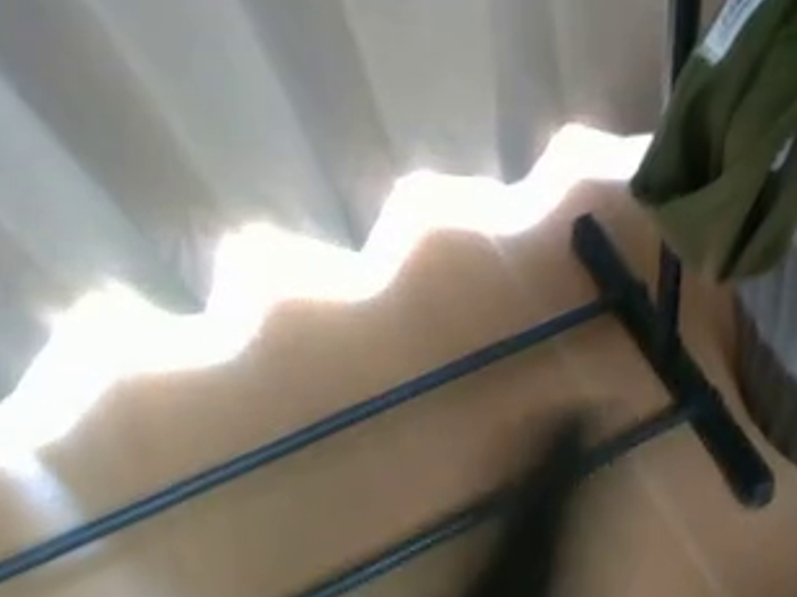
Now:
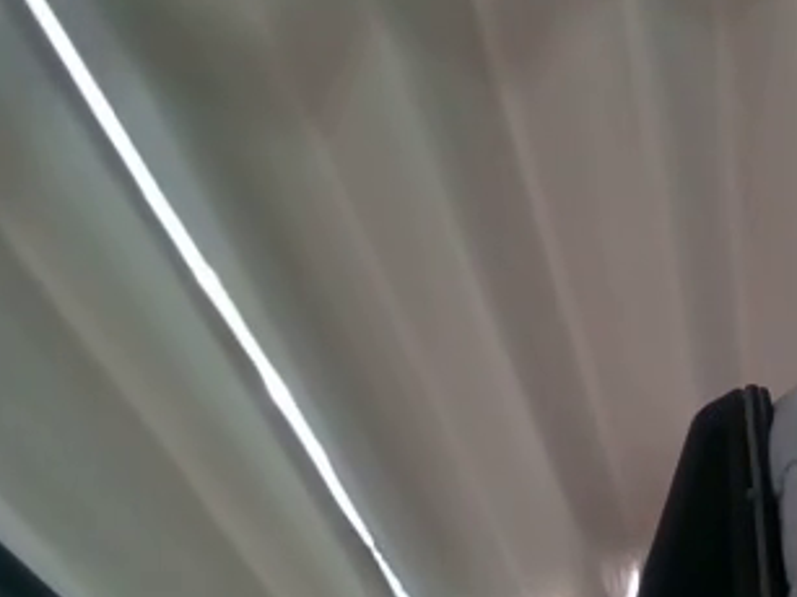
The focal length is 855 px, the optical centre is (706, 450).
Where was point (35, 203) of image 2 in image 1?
out of view
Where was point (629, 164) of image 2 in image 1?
out of view
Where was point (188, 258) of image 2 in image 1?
out of view
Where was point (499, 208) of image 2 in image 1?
out of view
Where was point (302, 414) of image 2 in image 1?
out of view
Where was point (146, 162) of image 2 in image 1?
out of view
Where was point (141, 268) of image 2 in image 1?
out of view
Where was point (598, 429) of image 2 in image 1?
out of view
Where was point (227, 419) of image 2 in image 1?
out of view
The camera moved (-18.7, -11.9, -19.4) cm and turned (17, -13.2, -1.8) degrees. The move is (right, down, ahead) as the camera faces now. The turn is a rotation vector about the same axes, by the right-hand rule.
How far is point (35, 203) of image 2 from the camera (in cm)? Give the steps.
Same point in image 1: out of view, so can't triangulate
Estimated depth ≈ 59.0 cm
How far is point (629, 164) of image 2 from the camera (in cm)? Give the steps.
Same point in image 1: out of view, so can't triangulate
Estimated depth ≈ 72.7 cm
